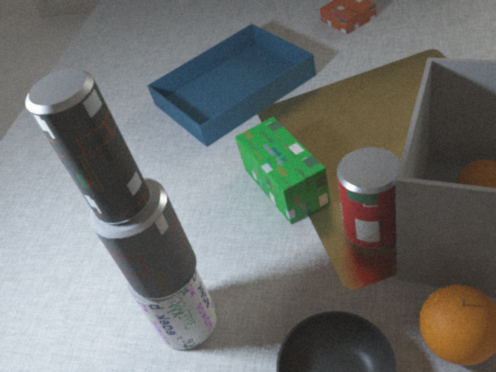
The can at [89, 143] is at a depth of 16.1 inches.
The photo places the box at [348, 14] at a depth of 39.2 inches.
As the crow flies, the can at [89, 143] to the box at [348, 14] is 28.4 inches.
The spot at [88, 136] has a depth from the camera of 15.9 inches.
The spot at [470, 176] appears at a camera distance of 25.0 inches.
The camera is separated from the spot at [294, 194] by 27.0 inches.
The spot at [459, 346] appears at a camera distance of 19.9 inches.
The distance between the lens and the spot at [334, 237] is 27.2 inches.
